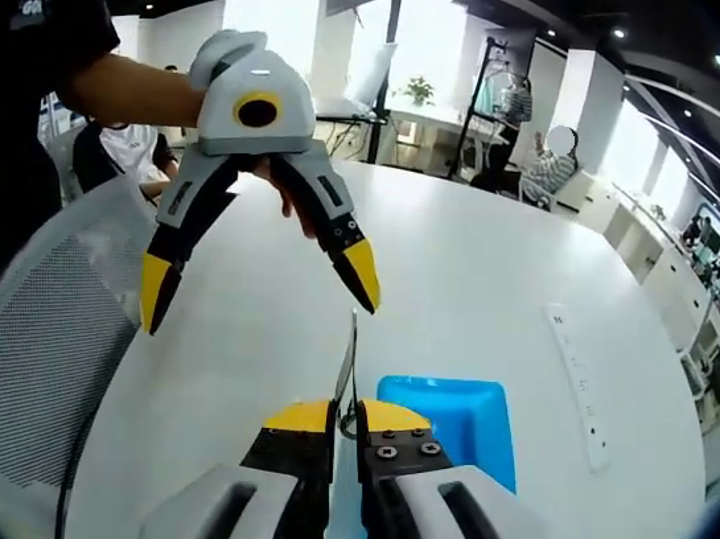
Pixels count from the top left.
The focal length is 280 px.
When the spot at column 566, row 431 and the spot at column 580, row 308 are compared by distance to the camera, the closer is the spot at column 566, row 431.
Subtracting the depth of the spot at column 291, row 105 from that of the spot at column 461, row 439 gives 8.0 cm.
The camera is separated from the spot at column 342, row 192 by 19.4 cm.
From the spot at column 342, row 192 to the spot at column 291, row 105 it is 7.3 cm.
The spot at column 404, row 278 sits 39.5 cm from the camera.
The spot at column 375, row 336 is at a depth of 31.3 cm.
Going straight from the spot at column 375, row 336 to the spot at column 461, row 439 covers 15.1 cm.
The vector from the spot at column 566, row 431 to the spot at column 580, row 308 has a length of 27.6 cm.
